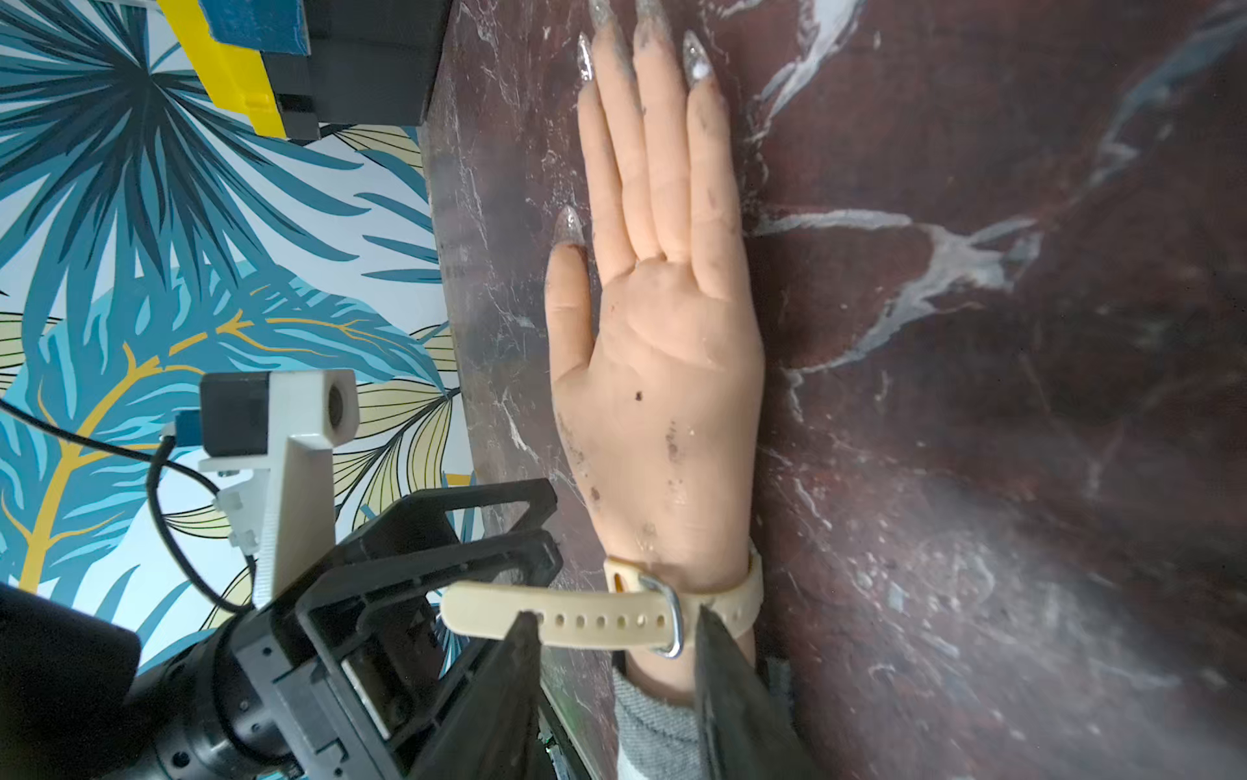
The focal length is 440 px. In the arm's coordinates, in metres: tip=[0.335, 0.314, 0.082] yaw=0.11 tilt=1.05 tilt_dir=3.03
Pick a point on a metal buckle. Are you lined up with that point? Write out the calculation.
Metal buckle: pixel (651, 583)
Where the gripper would land if it went straight down: (822, 534)
Error right in the image ≈ -0.023 m
Error up in the image ≈ -0.014 m
Image right, in the arm's axes = (cos(yaw), sin(yaw)) = (cos(0.11), sin(0.11)) = (0.994, 0.110)
Image up, in the arm's axes = (-sin(yaw), cos(yaw)) = (-0.110, 0.994)
Move = error right · image right + error up · image up = -0.023 · (0.994, 0.110) + (-0.014) · (-0.110, 0.994) = (-0.021, -0.016) m
New position = tip + move = (0.335, 0.314) + (-0.021, -0.016) = (0.314, 0.298) m
Distance to move = √((-0.021)² + (-0.016)²) = 0.026 m
Lined up (within 0.02 m)? 0.026 ≥ 0.02, so no
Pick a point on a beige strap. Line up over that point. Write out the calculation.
Beige strap: pixel (595, 621)
Where the gripper would land if it went straight down: (822, 534)
Error right in the image ≈ -0.023 m
Error up in the image ≈ -0.019 m
Image right, in the arm's axes = (cos(yaw), sin(yaw)) = (cos(0.11), sin(0.11)) = (0.994, 0.110)
Image up, in the arm's axes = (-sin(yaw), cos(yaw)) = (-0.110, 0.994)
Move = error right · image right + error up · image up = -0.023 · (0.994, 0.110) + (-0.019) · (-0.110, 0.994) = (-0.021, -0.021) m
New position = tip + move = (0.335, 0.314) + (-0.021, -0.021) = (0.314, 0.293) m
Distance to move = √((-0.021)² + (-0.021)²) = 0.030 m
Lined up to begin with (within 0.02 m)? 0.030 ≥ 0.02, so no
